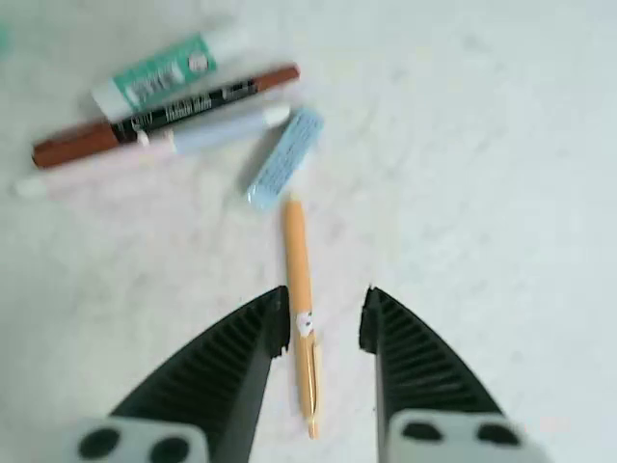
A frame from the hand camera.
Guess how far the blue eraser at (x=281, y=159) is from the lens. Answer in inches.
Around 8.9 inches
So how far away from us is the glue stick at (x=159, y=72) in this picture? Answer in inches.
Around 8.4 inches
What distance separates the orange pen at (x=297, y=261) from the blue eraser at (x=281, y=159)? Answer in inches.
Around 2.2 inches
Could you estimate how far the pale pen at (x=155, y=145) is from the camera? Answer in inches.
Around 8.9 inches
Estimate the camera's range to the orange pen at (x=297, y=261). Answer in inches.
Around 9.5 inches
